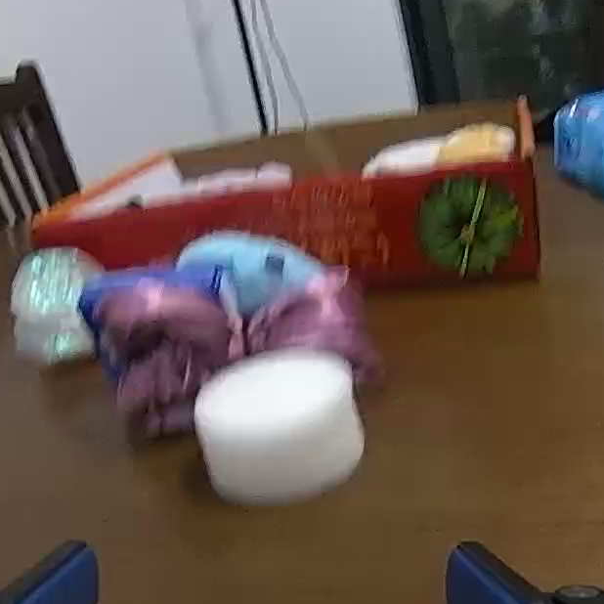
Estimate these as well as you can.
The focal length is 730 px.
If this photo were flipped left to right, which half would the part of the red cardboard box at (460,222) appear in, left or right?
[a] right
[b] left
b
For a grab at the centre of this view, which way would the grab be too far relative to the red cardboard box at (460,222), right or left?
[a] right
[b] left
b
